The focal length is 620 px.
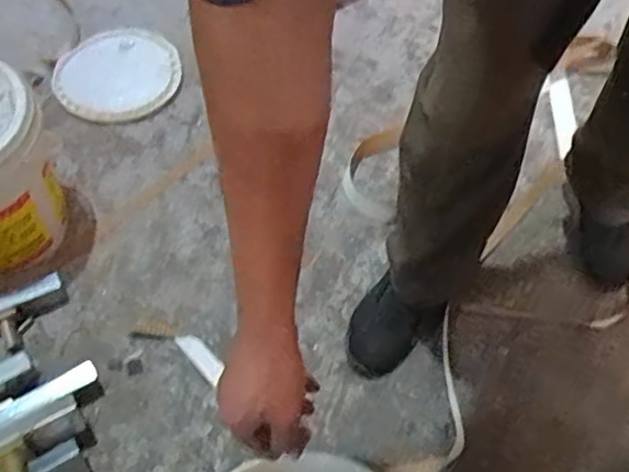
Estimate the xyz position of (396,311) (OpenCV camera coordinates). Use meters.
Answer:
(0.139, 0.127, 1.067)

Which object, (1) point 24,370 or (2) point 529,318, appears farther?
(2) point 529,318

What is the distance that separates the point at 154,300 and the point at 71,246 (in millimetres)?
221

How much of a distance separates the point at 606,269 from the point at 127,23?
3.895ft

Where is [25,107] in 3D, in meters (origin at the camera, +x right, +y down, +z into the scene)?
(-0.442, -0.198, 0.930)

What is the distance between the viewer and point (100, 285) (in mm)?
1092

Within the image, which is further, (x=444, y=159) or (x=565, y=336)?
(x=565, y=336)

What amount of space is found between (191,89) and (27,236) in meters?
0.513

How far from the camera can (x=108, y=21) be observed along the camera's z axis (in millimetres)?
1489

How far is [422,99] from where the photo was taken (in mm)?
724

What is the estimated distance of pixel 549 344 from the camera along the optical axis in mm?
1084

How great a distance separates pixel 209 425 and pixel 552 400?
556 millimetres

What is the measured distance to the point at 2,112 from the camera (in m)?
0.926

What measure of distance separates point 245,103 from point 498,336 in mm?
840

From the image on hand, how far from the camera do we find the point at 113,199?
1229 mm

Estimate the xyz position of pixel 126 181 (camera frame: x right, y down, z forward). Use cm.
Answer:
(-38.5, -11.1, 125.5)

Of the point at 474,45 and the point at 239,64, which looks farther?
the point at 474,45

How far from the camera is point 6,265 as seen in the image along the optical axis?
1060mm

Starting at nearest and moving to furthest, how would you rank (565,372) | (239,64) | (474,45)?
1. (239,64)
2. (474,45)
3. (565,372)

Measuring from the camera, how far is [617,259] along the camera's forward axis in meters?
1.171

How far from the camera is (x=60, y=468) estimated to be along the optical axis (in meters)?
0.863

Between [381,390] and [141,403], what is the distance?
0.386m

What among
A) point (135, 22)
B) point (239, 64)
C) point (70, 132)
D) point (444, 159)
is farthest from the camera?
point (135, 22)
